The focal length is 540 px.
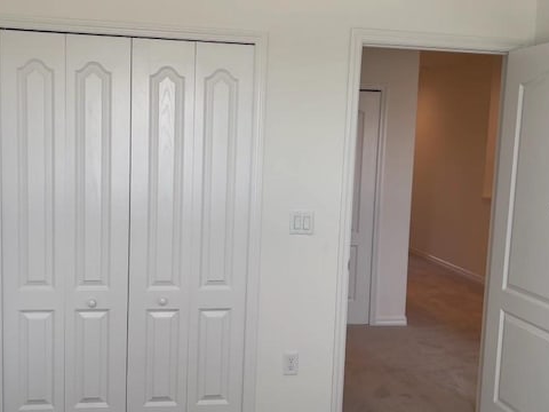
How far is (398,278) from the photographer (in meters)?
4.83

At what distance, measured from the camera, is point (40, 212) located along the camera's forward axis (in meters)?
2.48

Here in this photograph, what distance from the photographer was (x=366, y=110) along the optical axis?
466 centimetres

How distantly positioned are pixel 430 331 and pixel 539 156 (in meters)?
2.55

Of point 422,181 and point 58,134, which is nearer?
point 58,134

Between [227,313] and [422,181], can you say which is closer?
[227,313]

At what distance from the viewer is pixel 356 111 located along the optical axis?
267 centimetres

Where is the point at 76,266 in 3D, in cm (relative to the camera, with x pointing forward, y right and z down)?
(254, -94, 28)

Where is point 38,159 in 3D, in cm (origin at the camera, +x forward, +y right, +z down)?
(245, -108, -21)

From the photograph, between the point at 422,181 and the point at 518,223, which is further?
the point at 422,181

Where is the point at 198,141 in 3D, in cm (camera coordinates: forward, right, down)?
(257, -36, -31)

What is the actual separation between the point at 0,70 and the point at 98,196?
70 cm

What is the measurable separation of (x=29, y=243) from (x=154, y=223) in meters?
0.59

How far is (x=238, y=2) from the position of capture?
2.53m

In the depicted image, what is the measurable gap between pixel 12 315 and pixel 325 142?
1704 millimetres

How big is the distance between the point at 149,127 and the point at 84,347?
1.10 metres

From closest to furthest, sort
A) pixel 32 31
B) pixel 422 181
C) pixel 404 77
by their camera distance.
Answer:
pixel 32 31, pixel 404 77, pixel 422 181

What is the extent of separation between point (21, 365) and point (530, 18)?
3.02m

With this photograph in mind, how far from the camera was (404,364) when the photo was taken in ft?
12.9

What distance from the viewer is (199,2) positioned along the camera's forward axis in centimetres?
250

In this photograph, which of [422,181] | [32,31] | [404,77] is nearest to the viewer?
[32,31]

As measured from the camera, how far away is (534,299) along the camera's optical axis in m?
2.56

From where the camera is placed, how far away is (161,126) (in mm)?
2531
